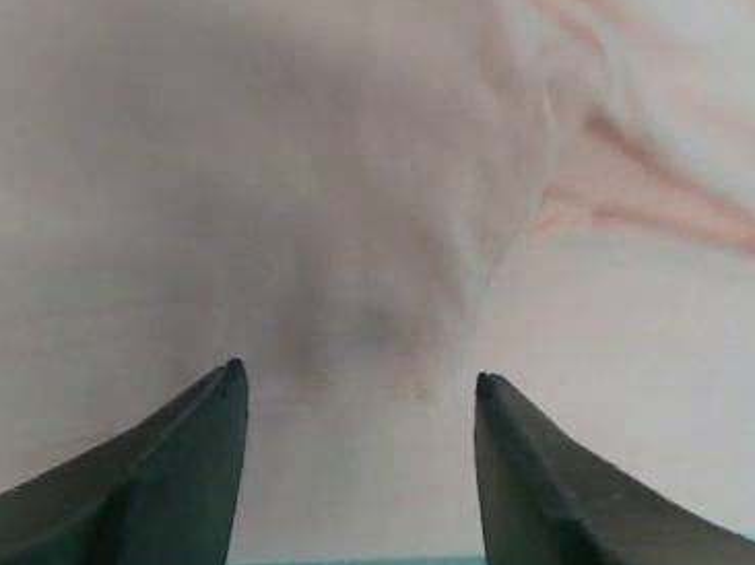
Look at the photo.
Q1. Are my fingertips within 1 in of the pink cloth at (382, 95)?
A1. No

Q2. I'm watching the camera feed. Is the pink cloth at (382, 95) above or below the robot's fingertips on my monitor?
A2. Above

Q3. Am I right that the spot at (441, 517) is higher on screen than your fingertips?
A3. No

